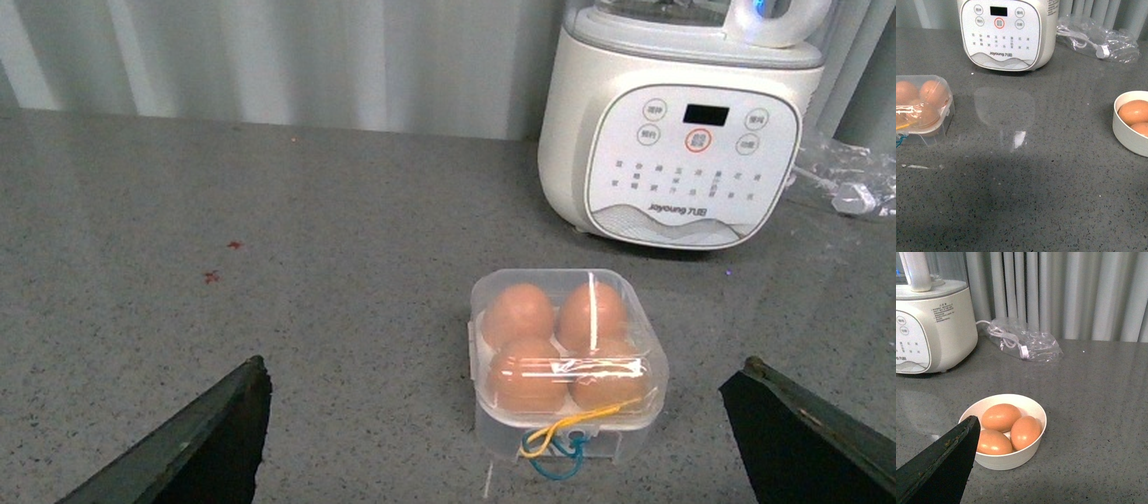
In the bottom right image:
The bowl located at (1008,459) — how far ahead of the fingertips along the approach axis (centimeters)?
9.8 centimeters forward.
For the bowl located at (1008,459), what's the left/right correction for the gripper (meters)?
0.054 meters left.
